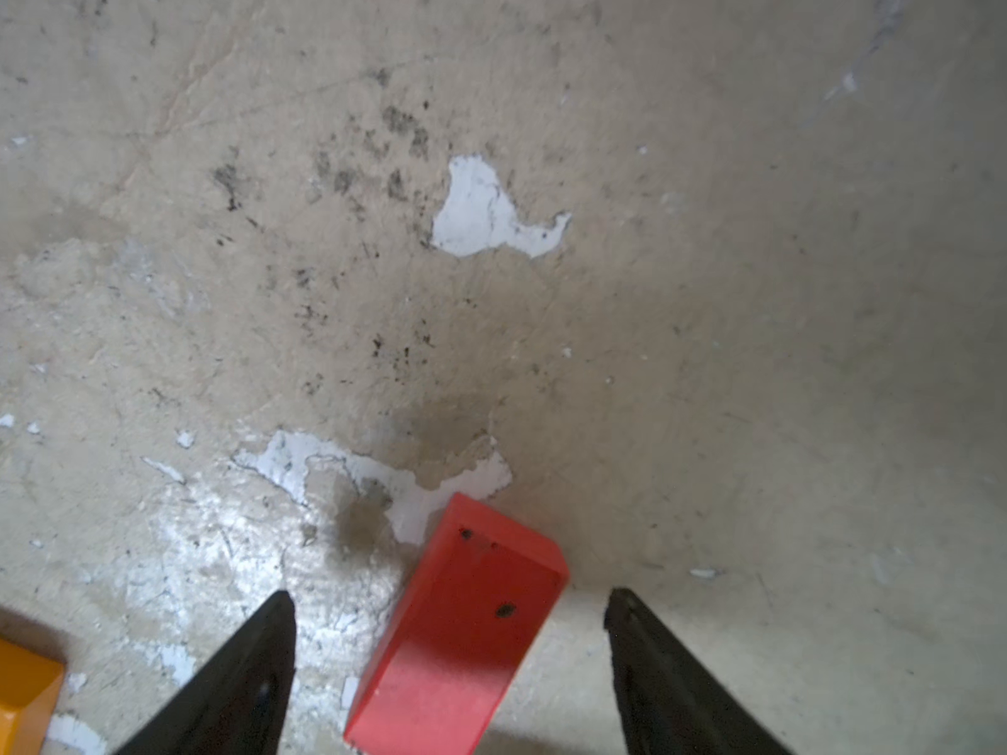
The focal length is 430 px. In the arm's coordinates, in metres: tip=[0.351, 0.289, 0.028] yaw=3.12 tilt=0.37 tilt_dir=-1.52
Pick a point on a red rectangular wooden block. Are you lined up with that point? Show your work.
Red rectangular wooden block: at (461, 627)
Spot straight below the gripper: (445, 613)
Error right in the image ≈ 0.003 m
Error up in the image ≈ -0.003 m
Image right, in the arm's axes = (cos(yaw), sin(yaw)) = (cos(3.12), sin(3.12)) = (-1.000, 0.022)
Image up, in the arm's axes = (-sin(yaw), cos(yaw)) = (-0.022, -1.000)
Move = error right × image right + error up × image up = 0.003 × (-1.000, 0.022) + (-0.003) × (-0.022, -1.000) = (-0.003, 0.003) m
Target = tip + move = (0.351, 0.289) + (-0.003, 0.003) = (0.348, 0.292) m
Length of the move = √((-0.003)² + 0.003²) = 0.004 m
Lined up (within 0.02 m)? 0.004 < 0.02, so yes
